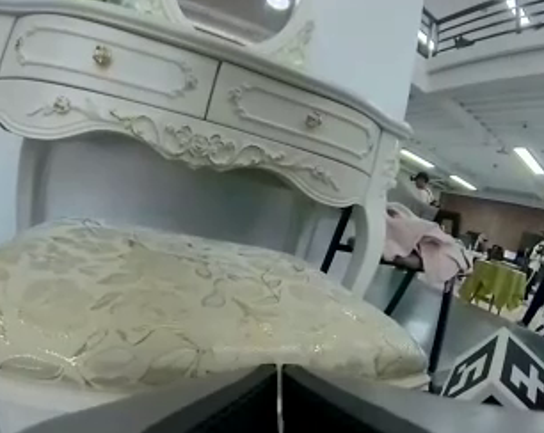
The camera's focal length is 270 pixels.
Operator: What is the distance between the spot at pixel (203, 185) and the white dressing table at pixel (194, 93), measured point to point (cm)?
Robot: 44.9
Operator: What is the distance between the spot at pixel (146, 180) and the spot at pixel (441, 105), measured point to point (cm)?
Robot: 368.4
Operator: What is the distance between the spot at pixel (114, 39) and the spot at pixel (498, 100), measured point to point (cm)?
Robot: 367.0
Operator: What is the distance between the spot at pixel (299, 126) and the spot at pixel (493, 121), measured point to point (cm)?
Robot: 395.0
